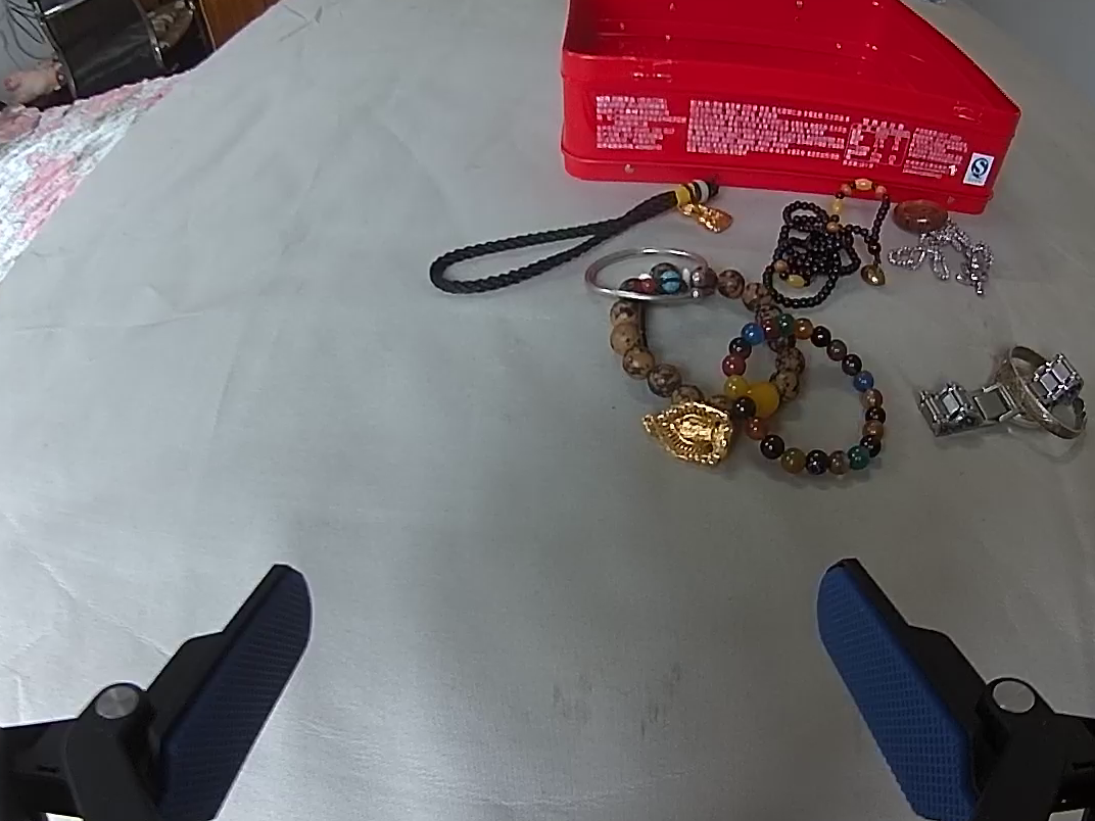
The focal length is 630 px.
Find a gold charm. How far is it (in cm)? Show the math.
Pixel: (693, 431)
Edge pixels: (643, 419), (731, 441)
Span in the image = sqrt((731 - 643)^2 + (441 - 419)^2) = 91 px
Physical span ≈ 3.0 cm
Depth = focal length * physical span / span in the image = 630 * 3.0 / 91 = 20.8 cm
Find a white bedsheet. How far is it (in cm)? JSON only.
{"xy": [567, 744], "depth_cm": 14.4}
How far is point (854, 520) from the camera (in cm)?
18.2
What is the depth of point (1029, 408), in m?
0.199
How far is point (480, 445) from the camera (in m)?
0.203
